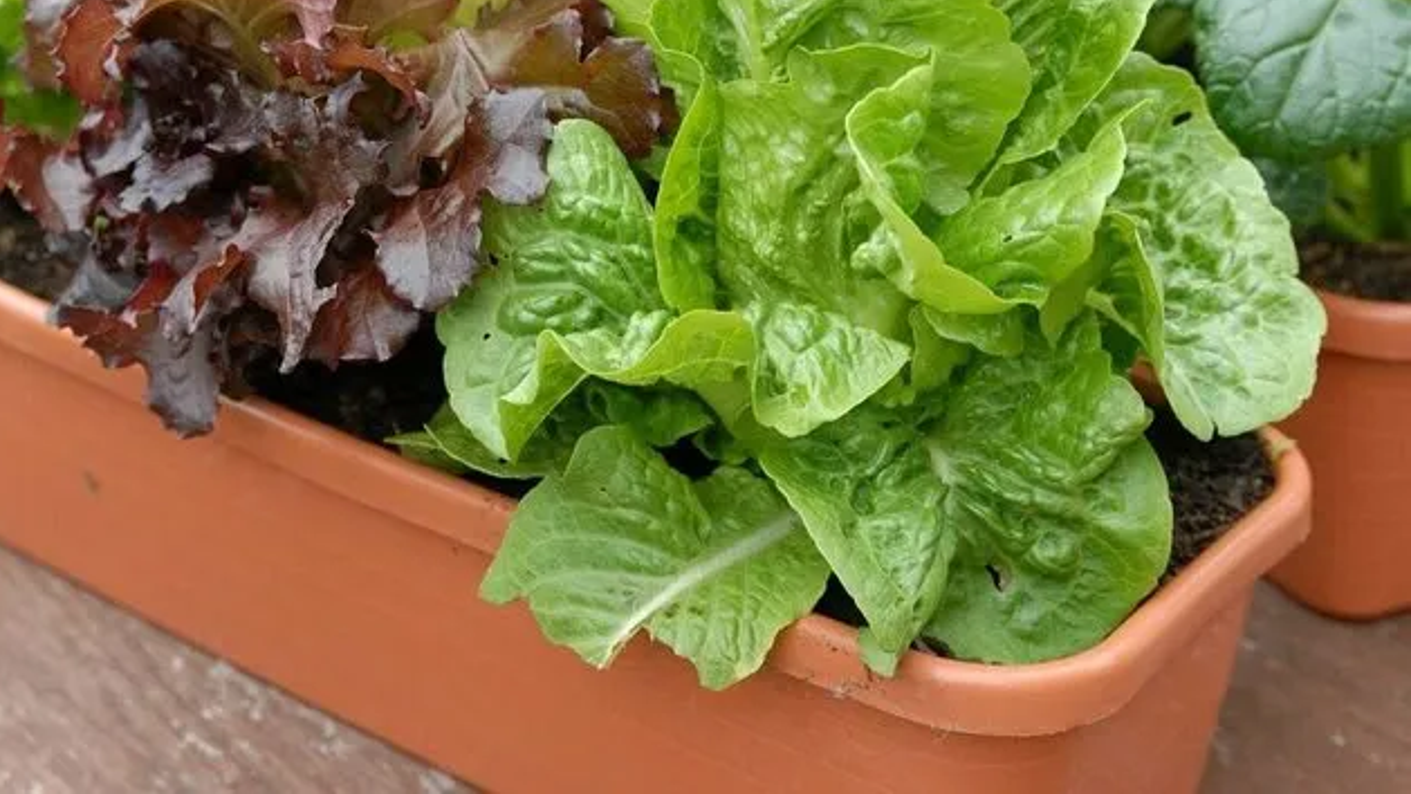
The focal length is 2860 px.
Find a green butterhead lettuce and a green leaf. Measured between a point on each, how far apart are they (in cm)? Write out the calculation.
Green butterhead lettuce: at (875, 241), depth ≈ 82.2 cm
Green leaf: at (992, 505), depth ≈ 85.4 cm
Offset across the image ≈ 8.8 cm
Depth offset = 85.4 - 82.2 = 3.2 cm
Straight-line distance = sqrt(offset across the image^2 + depth offset^2) = sqrt(8.8^2 + 3.2^2) = 9.4 cm
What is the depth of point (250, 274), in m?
0.896
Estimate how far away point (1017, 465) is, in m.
0.847
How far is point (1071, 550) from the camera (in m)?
0.841
